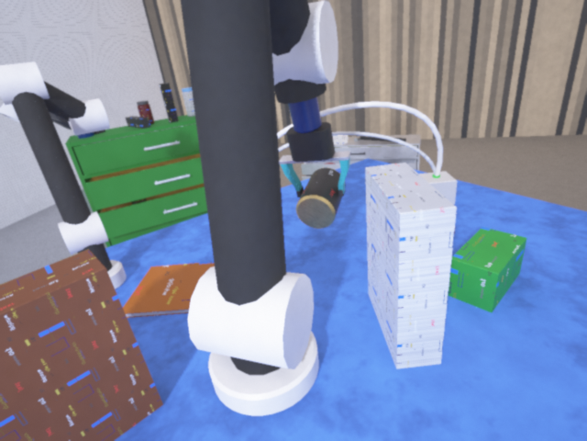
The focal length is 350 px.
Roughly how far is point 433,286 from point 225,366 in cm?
26.7

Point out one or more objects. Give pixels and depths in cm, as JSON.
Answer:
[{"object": "box", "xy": [408, 261], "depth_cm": 37.1}, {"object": "can", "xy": [320, 198], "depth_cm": 61.2}]

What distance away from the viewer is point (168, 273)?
0.689 m

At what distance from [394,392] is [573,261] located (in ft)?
1.380

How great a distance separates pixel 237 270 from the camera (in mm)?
366

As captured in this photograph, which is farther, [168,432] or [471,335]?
[471,335]

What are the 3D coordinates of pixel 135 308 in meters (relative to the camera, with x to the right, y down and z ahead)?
(-0.272, 0.151, 0.601)

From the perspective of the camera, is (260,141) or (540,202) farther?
(540,202)

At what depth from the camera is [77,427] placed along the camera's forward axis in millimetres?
365

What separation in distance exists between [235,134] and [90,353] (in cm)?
26.4

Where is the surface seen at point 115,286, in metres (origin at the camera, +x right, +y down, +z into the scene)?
(-0.341, 0.126, 0.669)

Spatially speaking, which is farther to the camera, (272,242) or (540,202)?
(540,202)

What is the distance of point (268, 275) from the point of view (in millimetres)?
374

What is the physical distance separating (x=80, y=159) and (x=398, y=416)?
5.589 ft

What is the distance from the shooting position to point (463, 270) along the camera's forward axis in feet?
1.688

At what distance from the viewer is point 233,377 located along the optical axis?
41.7 centimetres

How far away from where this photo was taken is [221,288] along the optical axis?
1.270 feet

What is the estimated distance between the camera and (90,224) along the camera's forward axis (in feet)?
2.050
